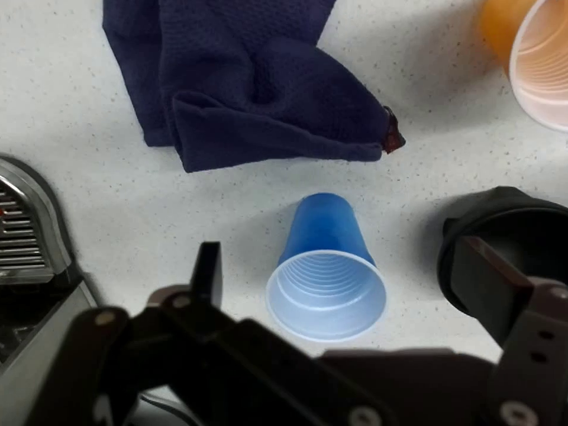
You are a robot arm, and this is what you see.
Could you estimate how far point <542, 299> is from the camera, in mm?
I'd estimate 116mm.
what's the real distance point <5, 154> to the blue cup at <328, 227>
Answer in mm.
Straight line: 343mm.
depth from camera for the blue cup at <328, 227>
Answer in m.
0.338m from the camera.
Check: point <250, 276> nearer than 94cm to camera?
Yes
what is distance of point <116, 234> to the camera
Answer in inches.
About 18.7in.
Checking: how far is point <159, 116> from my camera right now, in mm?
Approximately 377mm.
